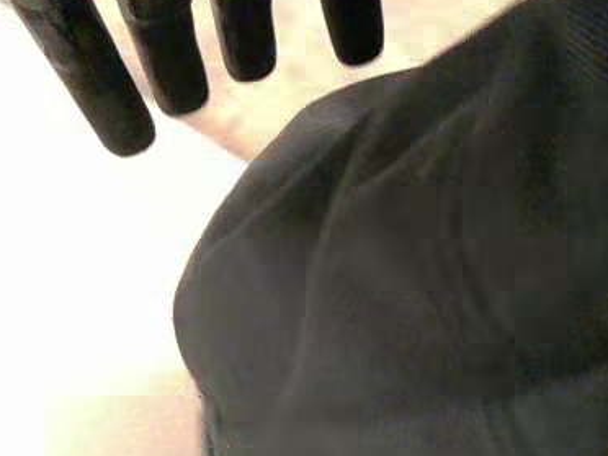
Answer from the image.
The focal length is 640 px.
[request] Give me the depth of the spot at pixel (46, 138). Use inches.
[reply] 18.2 in.
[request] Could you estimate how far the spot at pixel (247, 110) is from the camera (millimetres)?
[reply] 534 mm.
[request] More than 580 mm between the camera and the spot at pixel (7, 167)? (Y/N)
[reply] N.
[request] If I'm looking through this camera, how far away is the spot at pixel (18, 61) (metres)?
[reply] 0.473 m.
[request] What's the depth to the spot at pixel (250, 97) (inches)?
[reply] 20.9 in.
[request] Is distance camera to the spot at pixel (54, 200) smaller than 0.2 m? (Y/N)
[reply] N.
